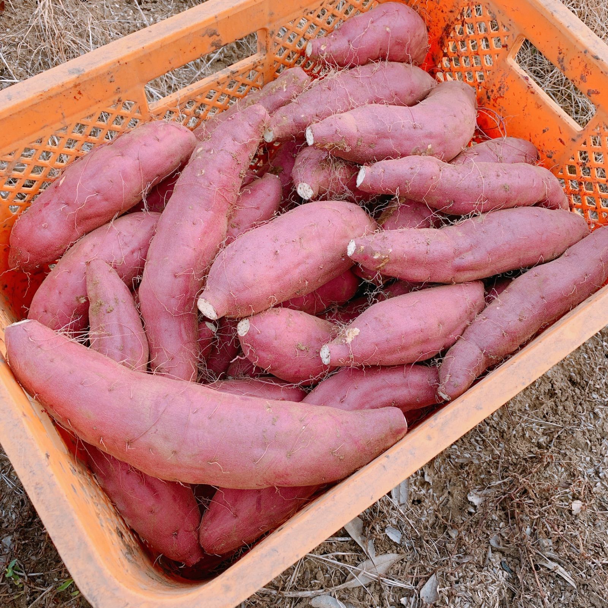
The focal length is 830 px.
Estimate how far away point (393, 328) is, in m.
0.688
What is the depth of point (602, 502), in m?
0.790
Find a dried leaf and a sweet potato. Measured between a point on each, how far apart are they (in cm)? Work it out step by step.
Dried leaf: pixel (371, 570), depth: about 74.7 cm
Sweet potato: pixel (193, 421), depth: about 62.2 cm
Difference across the image: about 20.9 cm
Depth difference = 74.7 - 62.2 = 12.5 cm
Total distance = sqrt(difference across the image^2 + depth difference^2) = sqrt(20.9^2 + 12.5^2) = 24.4 cm
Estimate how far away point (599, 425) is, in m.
0.830
